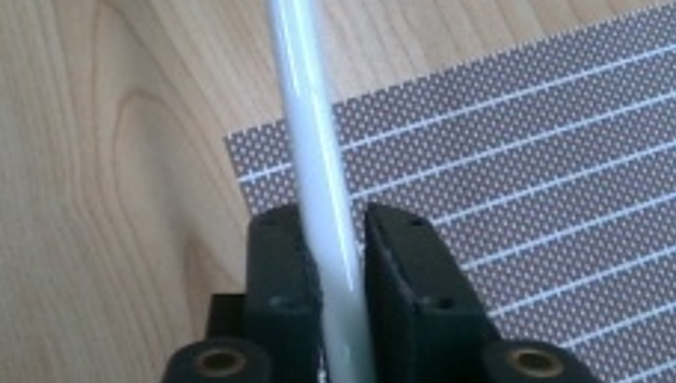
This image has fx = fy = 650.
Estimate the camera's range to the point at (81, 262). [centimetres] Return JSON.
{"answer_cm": 15.0}
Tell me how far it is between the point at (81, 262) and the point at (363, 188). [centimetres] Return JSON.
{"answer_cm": 7.2}
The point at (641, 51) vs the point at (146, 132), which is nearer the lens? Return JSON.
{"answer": "point at (146, 132)"}
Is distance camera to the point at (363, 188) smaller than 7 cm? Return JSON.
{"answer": false}
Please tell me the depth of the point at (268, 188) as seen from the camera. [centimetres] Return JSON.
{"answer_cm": 16.1}
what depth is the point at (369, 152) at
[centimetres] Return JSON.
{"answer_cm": 16.7}
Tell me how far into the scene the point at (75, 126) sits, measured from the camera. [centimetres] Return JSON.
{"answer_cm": 15.9}
